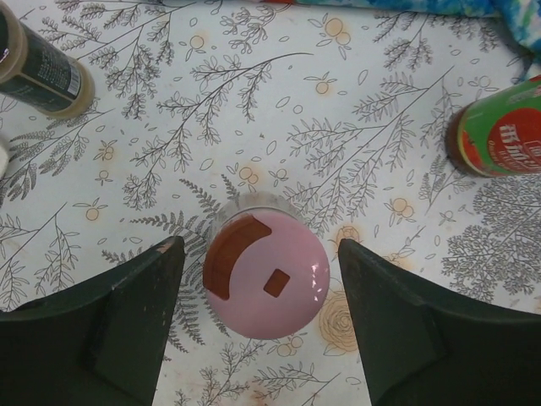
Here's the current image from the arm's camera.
Work out how far point (x=385, y=49) is from the camera's viewpoint. Roughly is fine. Answer in a sentence.
The camera's distance to point (x=385, y=49) comes out to 23 centimeters.
camera-to-point (x=220, y=85) minus camera-to-point (x=505, y=107)? Roughly is fine. Answer in a sentence.
Depth-wise, point (x=220, y=85) exceeds point (x=505, y=107) by 5 centimeters.
what is distance of point (x=84, y=305) to the camera
Roughly is fine. Answer in a sentence.
By my estimate, point (x=84, y=305) is 7 centimeters from the camera.
